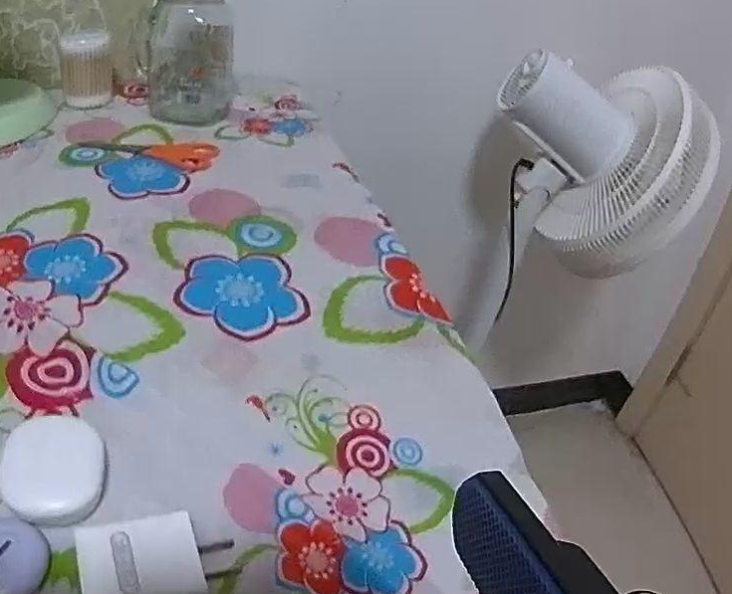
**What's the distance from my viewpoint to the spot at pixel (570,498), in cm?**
119.8 centimetres

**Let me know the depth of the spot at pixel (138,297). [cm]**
34.6 centimetres

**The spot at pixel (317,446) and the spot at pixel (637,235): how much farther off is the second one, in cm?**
34.8 centimetres

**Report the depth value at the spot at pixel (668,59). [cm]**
86.3 centimetres

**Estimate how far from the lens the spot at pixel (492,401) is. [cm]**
33.5 centimetres

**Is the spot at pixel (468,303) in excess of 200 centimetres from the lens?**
no

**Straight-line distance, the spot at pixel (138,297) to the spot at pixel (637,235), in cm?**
53.1 centimetres

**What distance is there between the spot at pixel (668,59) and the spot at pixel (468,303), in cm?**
54.4 centimetres

